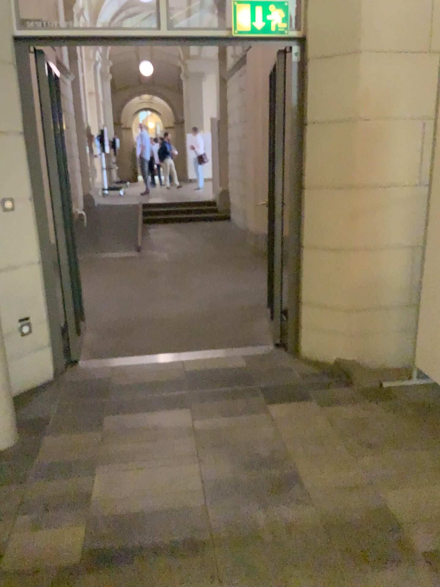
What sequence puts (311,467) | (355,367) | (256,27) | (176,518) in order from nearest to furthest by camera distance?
(176,518) < (311,467) < (256,27) < (355,367)

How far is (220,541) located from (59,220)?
92.6 inches

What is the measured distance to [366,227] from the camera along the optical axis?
322cm

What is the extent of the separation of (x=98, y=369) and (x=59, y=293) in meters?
0.60

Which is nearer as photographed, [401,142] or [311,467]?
[311,467]

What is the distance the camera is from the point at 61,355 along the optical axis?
350cm

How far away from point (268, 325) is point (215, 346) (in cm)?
60

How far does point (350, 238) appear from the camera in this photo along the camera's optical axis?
3246 mm

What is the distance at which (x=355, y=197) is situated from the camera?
10.4ft

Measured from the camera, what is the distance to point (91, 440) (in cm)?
262

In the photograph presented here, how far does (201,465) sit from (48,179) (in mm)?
2066

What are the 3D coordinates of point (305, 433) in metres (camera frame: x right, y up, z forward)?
(0.46, -0.78, 2.65)

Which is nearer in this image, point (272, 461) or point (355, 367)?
point (272, 461)

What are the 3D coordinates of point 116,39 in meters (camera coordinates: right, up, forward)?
(-0.65, 1.57, 3.12)

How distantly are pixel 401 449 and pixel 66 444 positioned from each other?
5.61ft

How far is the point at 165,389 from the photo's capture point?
3.18m

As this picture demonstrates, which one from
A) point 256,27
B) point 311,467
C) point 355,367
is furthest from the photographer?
point 355,367

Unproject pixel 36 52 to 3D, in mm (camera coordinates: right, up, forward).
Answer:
(-1149, 1475, 3115)

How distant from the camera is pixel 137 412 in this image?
2900 millimetres

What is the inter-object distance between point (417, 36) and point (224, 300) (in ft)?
9.33

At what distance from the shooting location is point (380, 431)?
264cm

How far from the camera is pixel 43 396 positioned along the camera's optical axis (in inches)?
122
